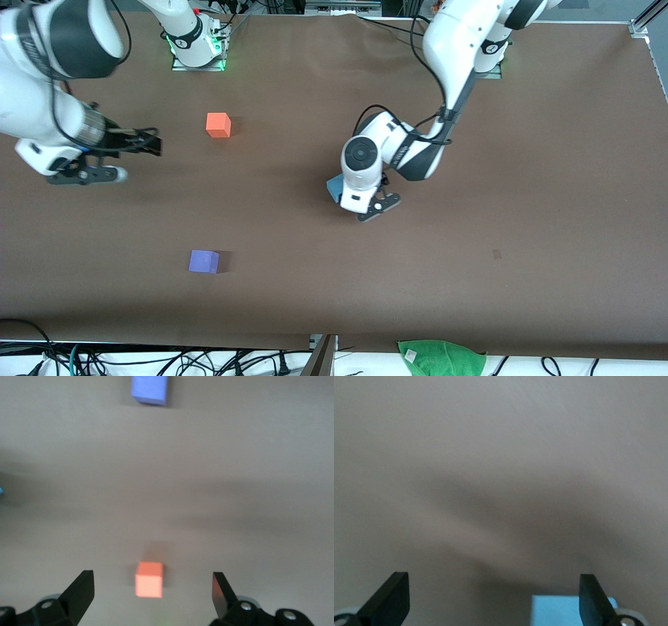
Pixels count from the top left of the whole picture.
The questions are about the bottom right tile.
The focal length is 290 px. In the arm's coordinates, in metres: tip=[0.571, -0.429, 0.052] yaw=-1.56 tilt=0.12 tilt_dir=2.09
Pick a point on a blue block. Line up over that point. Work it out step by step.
Blue block: at (559, 624)
Spot straight below the gripper: (508, 537)
Offset right in the picture ≈ 0.038 m
Offset up in the picture ≈ -0.058 m
Picture right, in the arm's axes = (cos(yaw), sin(yaw)) = (cos(-1.56), sin(-1.56)) = (0.011, -1.000)
Picture up, in the arm's axes = (-sin(yaw), cos(yaw)) = (1.000, 0.011)
Move = offset right × picture right + offset up × picture up = 0.038 × (0.011, -1.000) + (-0.058) × (1.000, 0.011) = (-0.058, -0.039) m
Target = tip + move = (0.571, -0.429) + (-0.058, -0.039) = (0.513, -0.468) m
Distance to move = √((-0.058)² + (-0.039)²) = 0.070 m
Lined up already (within 0.02 m)? 0.070 ≥ 0.02, so no
